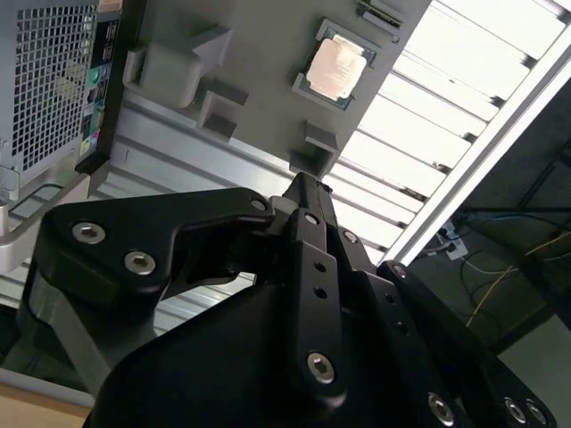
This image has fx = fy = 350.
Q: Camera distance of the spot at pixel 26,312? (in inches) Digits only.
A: 3.1
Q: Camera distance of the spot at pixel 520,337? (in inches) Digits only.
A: 65.7
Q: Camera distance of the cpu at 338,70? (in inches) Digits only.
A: 12.0
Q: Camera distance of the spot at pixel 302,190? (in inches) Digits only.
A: 5.9
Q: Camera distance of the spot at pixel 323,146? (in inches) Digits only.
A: 12.6
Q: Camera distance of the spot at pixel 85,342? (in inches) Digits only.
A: 2.6
